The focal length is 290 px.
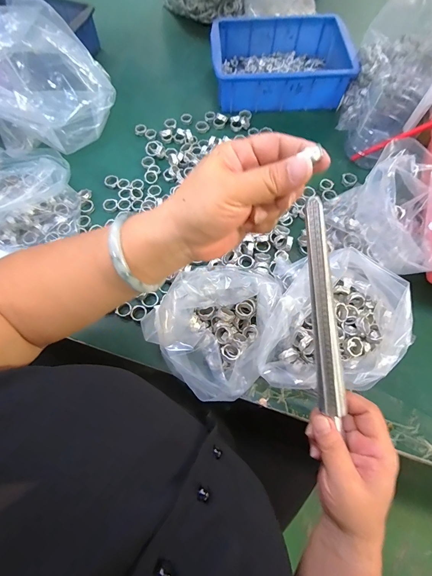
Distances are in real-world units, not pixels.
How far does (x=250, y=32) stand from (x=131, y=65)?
247 millimetres

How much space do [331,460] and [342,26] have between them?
2.293ft

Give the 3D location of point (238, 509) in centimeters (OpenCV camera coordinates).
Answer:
(1.6, 15.6, 20.7)

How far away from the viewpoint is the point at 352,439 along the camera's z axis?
26.0cm

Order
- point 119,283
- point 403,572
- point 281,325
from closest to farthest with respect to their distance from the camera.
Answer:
point 119,283, point 281,325, point 403,572

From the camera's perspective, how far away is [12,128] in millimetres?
499

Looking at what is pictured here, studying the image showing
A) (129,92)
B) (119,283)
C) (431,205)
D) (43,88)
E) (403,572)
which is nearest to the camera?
(119,283)

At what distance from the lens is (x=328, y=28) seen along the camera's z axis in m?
0.566

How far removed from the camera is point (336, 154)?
505 mm

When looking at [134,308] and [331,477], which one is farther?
[134,308]

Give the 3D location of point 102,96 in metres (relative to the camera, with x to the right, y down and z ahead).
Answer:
(-0.183, -0.308, 0.473)

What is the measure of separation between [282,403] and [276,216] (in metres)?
0.235

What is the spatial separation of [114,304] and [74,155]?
35.4 cm

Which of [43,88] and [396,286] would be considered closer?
[396,286]

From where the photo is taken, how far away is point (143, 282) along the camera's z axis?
23.9 centimetres

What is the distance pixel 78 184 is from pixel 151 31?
0.458 metres

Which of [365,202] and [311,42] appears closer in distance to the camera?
[365,202]

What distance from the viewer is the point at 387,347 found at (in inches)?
10.72

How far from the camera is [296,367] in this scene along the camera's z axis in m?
0.328

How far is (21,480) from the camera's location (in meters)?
0.149

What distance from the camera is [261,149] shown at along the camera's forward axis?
0.208m

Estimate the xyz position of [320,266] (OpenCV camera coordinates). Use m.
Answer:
(0.078, -0.016, 0.218)

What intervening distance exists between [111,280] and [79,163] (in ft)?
1.145
